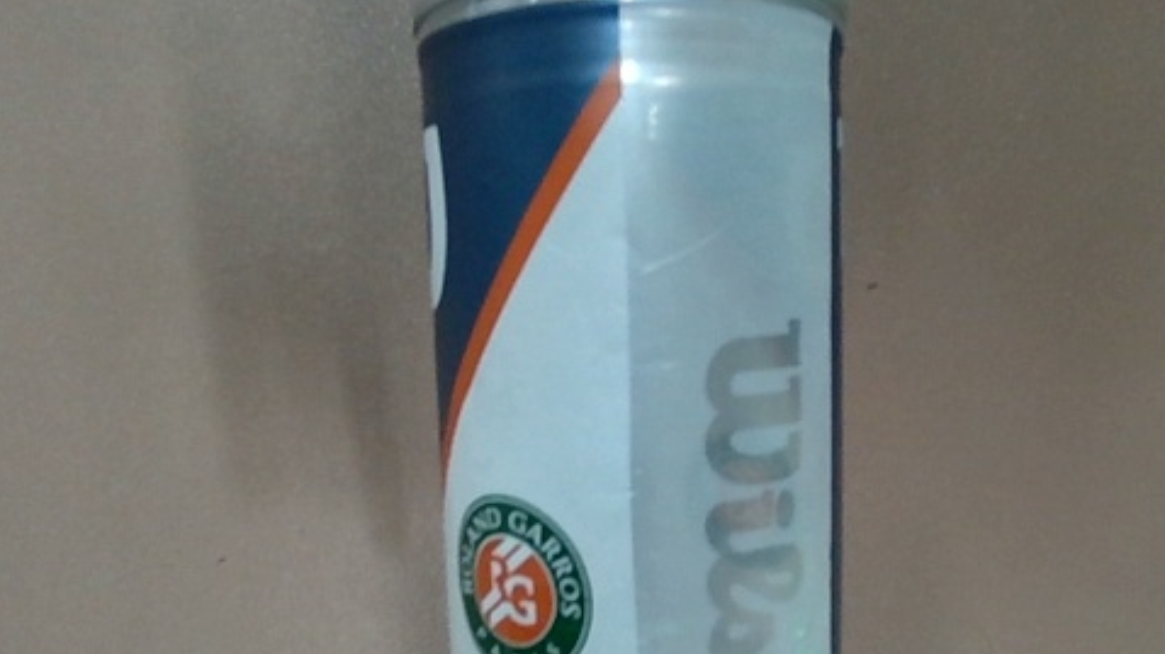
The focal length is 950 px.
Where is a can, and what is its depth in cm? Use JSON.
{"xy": [633, 127], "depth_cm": 13.4}
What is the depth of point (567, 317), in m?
0.14
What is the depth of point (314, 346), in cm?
20.8
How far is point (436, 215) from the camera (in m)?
0.15
